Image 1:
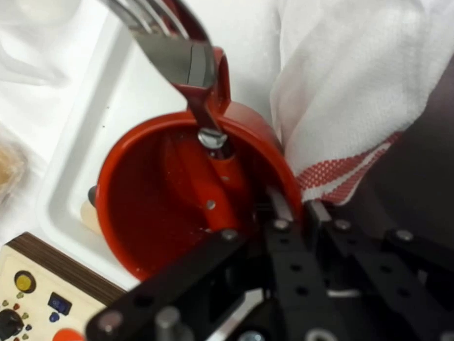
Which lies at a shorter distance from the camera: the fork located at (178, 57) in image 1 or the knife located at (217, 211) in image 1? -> fork
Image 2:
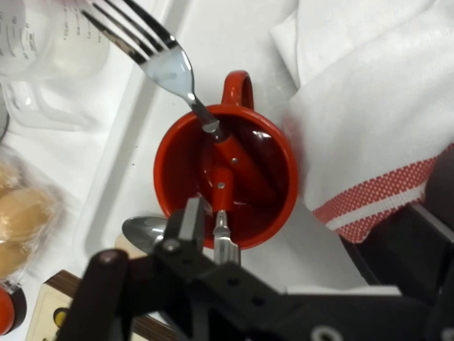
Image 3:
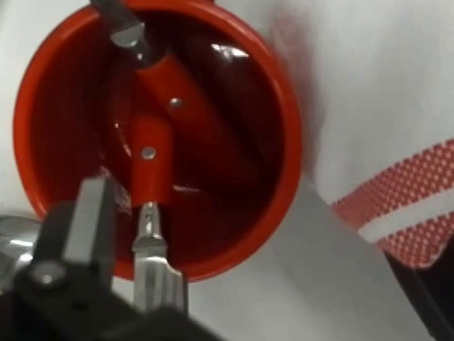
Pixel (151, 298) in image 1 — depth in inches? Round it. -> 4
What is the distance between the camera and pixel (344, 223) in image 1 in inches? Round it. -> 5
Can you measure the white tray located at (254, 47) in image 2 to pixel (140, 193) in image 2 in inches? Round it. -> 6
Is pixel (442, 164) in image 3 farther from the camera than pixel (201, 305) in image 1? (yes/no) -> yes
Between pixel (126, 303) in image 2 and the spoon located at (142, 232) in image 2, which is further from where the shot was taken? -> spoon located at (142, 232) in image 2
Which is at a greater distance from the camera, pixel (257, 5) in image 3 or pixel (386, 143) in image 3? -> pixel (257, 5) in image 3
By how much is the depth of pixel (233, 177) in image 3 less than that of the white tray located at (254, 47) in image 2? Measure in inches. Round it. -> 2
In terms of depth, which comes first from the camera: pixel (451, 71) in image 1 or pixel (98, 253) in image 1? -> pixel (451, 71) in image 1
